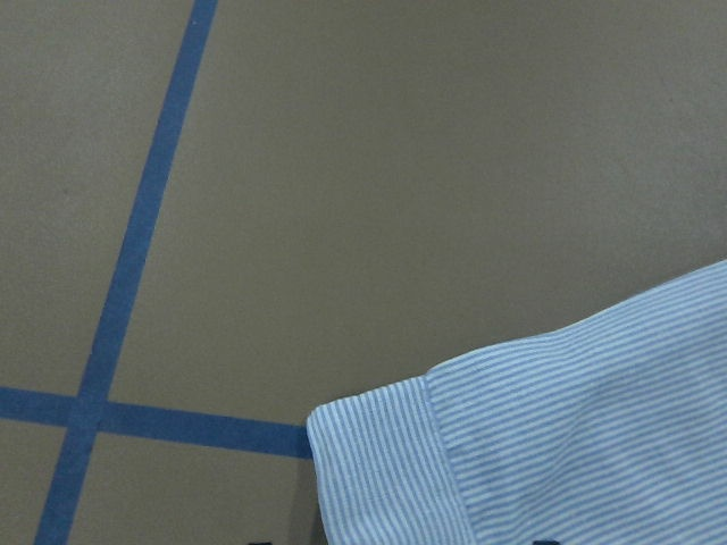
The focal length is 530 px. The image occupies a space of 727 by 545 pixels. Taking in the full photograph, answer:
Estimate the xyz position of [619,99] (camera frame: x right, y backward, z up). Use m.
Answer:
(0.108, -0.223, 0.075)

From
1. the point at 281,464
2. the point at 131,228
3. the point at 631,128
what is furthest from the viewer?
the point at 631,128

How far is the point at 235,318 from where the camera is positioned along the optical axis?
0.611 feet

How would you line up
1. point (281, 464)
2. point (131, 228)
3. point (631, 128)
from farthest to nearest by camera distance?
1. point (631, 128)
2. point (131, 228)
3. point (281, 464)

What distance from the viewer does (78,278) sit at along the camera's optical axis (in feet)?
0.618

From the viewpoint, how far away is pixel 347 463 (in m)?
0.163

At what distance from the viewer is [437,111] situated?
0.217 m

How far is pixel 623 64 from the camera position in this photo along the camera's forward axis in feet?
0.751

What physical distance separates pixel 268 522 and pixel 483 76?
190 mm

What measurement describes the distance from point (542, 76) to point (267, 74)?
116 millimetres

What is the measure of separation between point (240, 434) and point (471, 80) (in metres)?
0.168

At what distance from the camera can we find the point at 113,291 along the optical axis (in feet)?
0.615

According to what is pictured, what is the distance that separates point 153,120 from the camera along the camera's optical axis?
21.1 centimetres

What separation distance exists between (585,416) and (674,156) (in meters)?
0.117

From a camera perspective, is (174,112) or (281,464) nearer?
(281,464)

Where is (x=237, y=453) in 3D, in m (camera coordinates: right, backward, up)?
(-0.041, -0.172, -0.058)

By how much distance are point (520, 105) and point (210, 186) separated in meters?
0.131

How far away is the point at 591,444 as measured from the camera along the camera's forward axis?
17.1cm

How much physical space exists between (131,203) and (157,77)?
0.058 m

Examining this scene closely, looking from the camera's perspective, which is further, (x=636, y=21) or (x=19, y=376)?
(x=636, y=21)

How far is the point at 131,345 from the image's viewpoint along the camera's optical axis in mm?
182

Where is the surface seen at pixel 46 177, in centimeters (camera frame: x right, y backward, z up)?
(-12.1, -20.1, 3.7)
